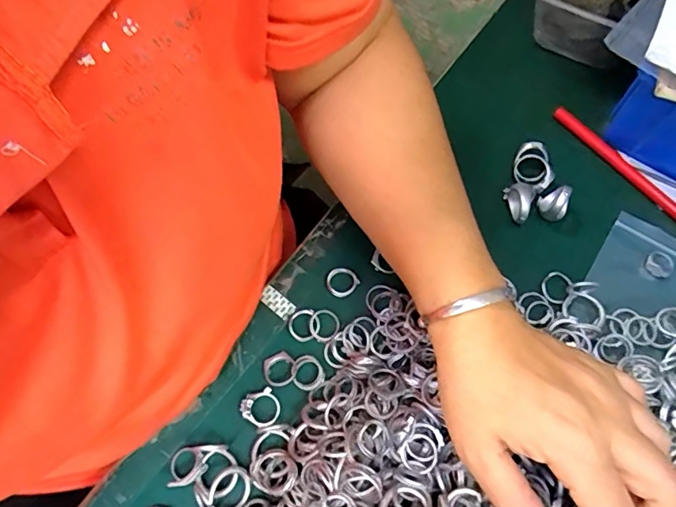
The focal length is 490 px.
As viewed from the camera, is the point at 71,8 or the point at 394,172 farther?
the point at 394,172

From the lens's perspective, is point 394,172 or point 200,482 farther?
point 200,482

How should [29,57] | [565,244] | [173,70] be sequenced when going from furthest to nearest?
[565,244] → [173,70] → [29,57]

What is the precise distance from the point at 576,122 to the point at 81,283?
0.366 m

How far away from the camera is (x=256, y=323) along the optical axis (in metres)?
0.348

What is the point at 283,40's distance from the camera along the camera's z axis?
234 mm

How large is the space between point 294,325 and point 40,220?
188 millimetres

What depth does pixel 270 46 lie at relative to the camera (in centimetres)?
23.6

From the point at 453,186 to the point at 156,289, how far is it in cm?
16.6

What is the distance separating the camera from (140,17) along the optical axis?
168mm

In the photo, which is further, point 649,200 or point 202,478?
point 649,200

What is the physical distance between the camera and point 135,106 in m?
0.185

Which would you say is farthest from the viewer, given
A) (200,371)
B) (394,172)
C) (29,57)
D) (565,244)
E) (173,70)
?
(565,244)

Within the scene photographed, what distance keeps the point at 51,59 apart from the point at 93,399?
151 millimetres

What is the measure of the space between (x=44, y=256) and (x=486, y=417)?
20.1cm

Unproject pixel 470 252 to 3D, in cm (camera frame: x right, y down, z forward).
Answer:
(7.1, -0.1, 26.3)

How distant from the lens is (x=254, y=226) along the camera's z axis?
0.859 ft

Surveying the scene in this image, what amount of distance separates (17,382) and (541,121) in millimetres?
400

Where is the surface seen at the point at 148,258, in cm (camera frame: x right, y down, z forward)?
(-8.4, 0.2, 22.1)

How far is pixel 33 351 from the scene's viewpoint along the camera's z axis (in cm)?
20.0

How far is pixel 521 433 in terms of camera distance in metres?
0.223

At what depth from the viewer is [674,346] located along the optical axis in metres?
0.324

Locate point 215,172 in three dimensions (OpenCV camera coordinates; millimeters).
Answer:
(-56, -37, 225)
